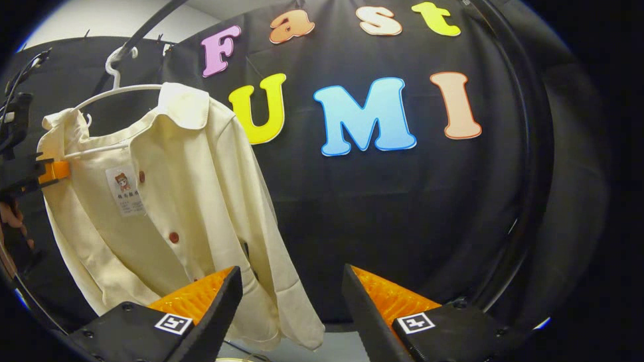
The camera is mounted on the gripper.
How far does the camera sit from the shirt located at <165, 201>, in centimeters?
19.6 cm.
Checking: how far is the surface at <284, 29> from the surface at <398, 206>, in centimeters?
94.4 cm.
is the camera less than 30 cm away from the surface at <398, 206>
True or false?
False.
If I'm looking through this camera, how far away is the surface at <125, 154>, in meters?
0.192 m.
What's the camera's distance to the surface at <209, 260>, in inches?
9.5 in.
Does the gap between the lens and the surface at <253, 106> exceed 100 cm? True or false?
False.
